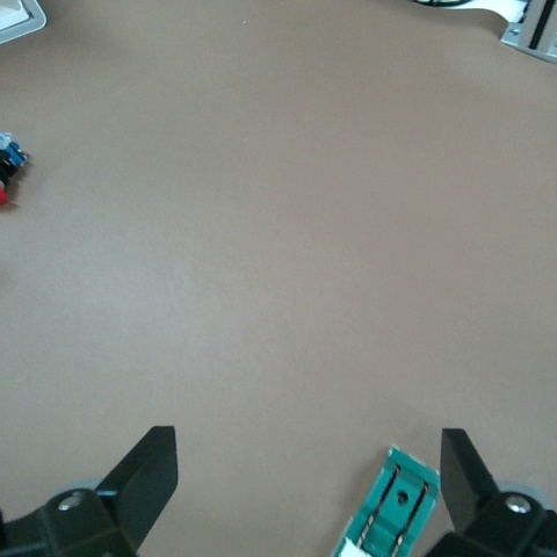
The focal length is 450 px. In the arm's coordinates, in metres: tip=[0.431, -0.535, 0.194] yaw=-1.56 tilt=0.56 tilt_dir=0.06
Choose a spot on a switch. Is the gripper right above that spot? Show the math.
Switch: pixel (393, 516)
Spot straight below the gripper: (335, 483)
Error right in the picture: about 0.041 m
Error up in the picture: about -0.023 m
Picture right, in the arm's axes = (cos(yaw), sin(yaw)) = (cos(-1.56), sin(-1.56)) = (0.011, -1.000)
Picture up, in the arm's axes = (-sin(yaw), cos(yaw)) = (1.000, 0.011)
Move = error right * picture right + error up * picture up = 0.041 * (0.011, -1.000) + (-0.023) * (1.000, 0.011) = (-0.023, -0.041) m
Goal = tip + move = (0.431, -0.535) + (-0.023, -0.041) = (0.408, -0.576) m
Length of the move = sqrt((-0.023)^2 + (-0.041)^2) = 0.047 m
Lined up (within 0.02 m)? 0.047 >= 0.02, so no
